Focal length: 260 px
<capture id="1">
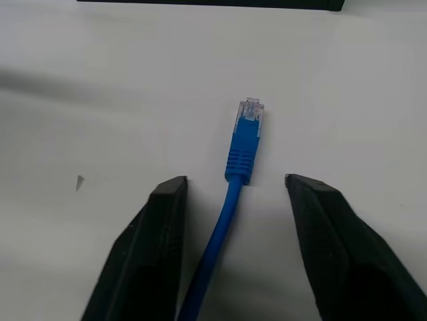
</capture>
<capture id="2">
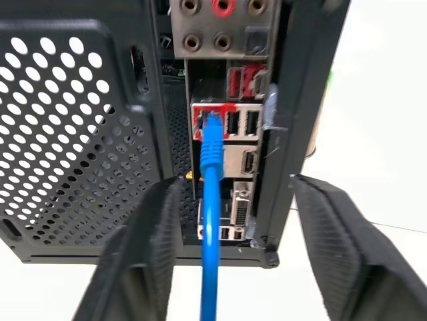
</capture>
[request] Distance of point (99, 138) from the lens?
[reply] 12.4 centimeters
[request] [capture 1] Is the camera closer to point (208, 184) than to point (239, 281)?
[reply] no
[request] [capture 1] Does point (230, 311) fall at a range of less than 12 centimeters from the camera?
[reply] yes
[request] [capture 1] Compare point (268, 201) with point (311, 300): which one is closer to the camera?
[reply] point (311, 300)
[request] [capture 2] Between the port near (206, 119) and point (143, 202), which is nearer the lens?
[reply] point (143, 202)
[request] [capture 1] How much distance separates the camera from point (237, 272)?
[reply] 8.9 centimeters
